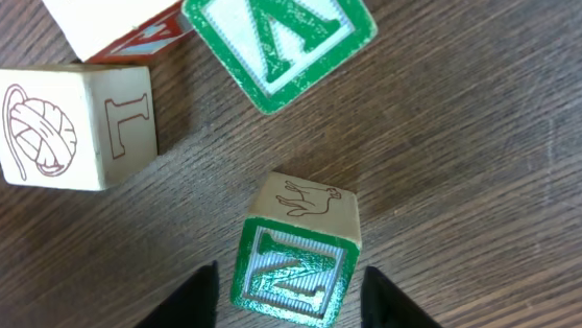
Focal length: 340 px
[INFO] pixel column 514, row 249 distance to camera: 108mm
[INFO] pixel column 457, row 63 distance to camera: 92mm
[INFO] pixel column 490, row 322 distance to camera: 118mm
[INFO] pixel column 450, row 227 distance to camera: 108mm
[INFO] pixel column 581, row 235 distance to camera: 104mm
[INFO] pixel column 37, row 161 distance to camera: 85mm
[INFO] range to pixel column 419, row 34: 91mm
